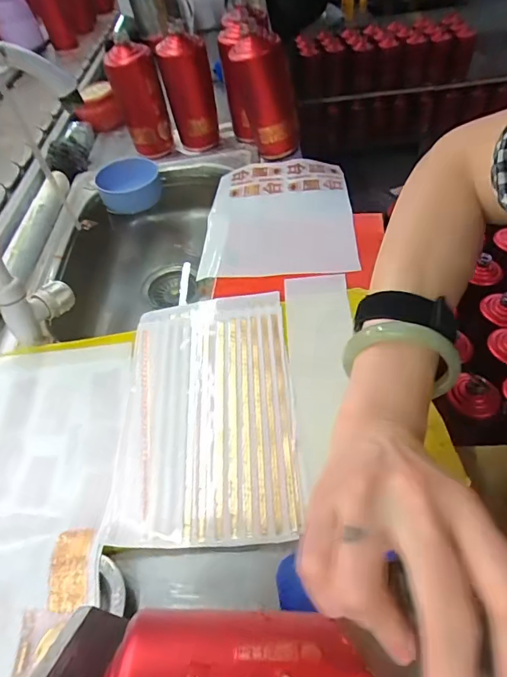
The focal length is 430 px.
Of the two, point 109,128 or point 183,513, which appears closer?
point 183,513

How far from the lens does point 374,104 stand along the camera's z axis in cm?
184.7

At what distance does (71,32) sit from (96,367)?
1354 mm

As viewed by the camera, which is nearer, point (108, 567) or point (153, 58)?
point (108, 567)

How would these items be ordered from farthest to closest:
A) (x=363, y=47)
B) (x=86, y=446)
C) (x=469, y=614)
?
(x=363, y=47), (x=86, y=446), (x=469, y=614)

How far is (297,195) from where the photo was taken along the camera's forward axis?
65.8cm

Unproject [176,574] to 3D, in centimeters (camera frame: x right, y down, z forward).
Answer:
(-6.2, 18.9, 34.3)

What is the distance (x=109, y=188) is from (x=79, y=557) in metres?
0.584

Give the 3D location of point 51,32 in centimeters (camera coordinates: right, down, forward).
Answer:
(-63.3, -95.8, 133.8)

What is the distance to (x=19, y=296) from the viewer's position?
474 mm

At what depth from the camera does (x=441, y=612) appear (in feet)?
0.495

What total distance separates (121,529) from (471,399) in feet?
1.763

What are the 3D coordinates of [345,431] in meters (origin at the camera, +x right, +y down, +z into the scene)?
(0.054, 0.054, 0.249)

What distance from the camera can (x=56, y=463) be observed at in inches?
16.29

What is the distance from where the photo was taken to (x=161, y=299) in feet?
2.338

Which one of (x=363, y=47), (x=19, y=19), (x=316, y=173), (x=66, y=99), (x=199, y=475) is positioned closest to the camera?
(x=199, y=475)

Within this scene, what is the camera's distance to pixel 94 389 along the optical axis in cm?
46.8

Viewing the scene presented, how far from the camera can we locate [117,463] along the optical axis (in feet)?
1.338

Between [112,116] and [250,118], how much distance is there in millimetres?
388

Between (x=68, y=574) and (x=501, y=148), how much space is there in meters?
0.427

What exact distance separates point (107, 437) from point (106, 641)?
19.9cm

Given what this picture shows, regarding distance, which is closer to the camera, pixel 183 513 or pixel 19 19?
pixel 183 513

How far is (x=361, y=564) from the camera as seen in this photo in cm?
16.5
